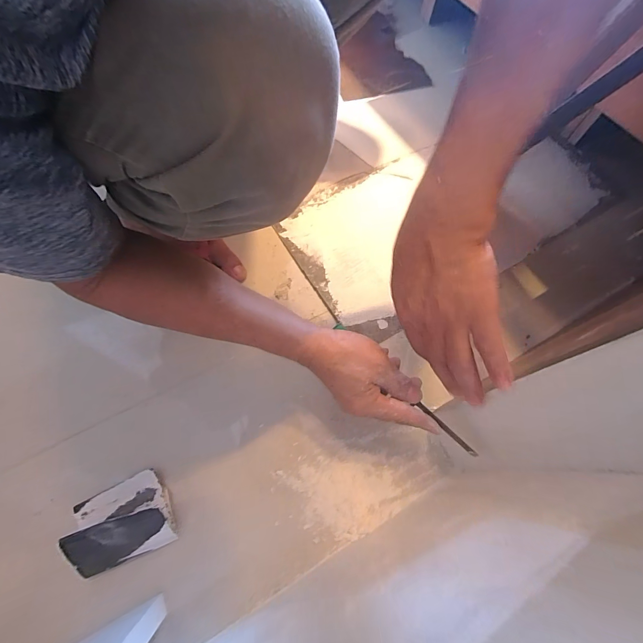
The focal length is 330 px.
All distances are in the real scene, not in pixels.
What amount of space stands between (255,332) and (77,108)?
20.3 cm

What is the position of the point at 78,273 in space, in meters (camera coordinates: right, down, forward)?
(-0.204, -0.040, 0.278)

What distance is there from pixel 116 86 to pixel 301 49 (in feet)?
0.332

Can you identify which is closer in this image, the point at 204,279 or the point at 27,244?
the point at 27,244

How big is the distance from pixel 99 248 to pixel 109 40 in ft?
0.484

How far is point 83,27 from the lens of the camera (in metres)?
0.169

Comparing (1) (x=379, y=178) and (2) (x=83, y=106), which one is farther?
(1) (x=379, y=178)

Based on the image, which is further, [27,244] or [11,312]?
[11,312]

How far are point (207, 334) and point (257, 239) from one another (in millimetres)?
242

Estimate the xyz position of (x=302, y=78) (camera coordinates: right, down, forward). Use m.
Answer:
(-0.010, -0.127, 0.174)

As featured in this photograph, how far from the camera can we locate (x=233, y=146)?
0.175m

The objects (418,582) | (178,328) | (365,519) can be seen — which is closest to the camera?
(418,582)

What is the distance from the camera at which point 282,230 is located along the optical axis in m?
0.548

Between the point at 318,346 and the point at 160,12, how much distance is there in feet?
0.831

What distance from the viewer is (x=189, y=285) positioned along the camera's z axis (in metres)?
0.317

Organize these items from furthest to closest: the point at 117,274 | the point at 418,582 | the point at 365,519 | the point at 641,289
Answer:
the point at 641,289
the point at 365,519
the point at 117,274
the point at 418,582

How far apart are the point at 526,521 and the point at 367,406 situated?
5.92 inches

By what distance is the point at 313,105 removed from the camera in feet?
0.606

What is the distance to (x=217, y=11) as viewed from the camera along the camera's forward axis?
0.151 metres

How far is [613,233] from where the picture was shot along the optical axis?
0.582 metres

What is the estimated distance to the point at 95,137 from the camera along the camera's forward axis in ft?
0.652

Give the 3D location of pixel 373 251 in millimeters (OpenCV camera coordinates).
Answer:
(86, -115, 545)

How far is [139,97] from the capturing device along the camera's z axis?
17.6 cm
